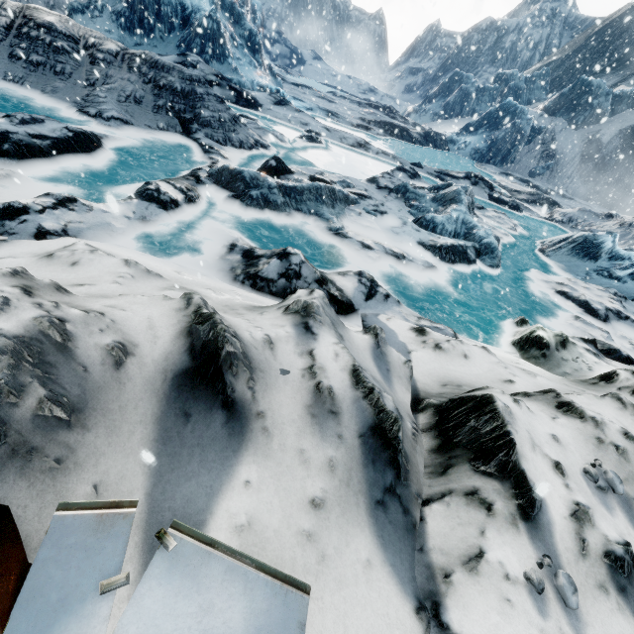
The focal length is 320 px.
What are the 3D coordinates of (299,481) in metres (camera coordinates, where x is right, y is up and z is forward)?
(-0.12, -1.13, 2.16)

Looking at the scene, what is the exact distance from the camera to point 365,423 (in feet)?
8.48

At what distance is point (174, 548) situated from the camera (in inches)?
57.7

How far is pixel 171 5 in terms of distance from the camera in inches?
744

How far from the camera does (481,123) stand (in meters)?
35.0

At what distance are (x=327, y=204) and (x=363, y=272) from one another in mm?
3372

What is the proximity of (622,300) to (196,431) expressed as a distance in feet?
43.0

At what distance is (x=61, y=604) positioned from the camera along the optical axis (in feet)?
3.96

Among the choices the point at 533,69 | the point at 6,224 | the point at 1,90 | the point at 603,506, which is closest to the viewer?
the point at 603,506

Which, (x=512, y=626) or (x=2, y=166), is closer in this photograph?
(x=512, y=626)

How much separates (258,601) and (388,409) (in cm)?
151

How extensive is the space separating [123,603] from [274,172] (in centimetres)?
912

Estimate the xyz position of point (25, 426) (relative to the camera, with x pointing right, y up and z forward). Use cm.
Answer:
(-153, -57, 167)

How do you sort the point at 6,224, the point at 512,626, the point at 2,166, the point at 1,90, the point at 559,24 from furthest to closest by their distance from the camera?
1. the point at 559,24
2. the point at 1,90
3. the point at 2,166
4. the point at 6,224
5. the point at 512,626

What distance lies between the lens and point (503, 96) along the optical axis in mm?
44969

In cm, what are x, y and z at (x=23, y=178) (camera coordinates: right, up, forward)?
(-499, 235, 538)

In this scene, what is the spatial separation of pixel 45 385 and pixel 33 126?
729cm

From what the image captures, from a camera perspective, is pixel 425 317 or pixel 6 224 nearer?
pixel 6 224

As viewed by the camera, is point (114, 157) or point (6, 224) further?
point (114, 157)

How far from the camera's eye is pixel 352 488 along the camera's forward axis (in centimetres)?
225

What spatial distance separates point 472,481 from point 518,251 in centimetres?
1268

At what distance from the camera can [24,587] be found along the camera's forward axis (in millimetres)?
1210

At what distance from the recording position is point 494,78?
152 ft
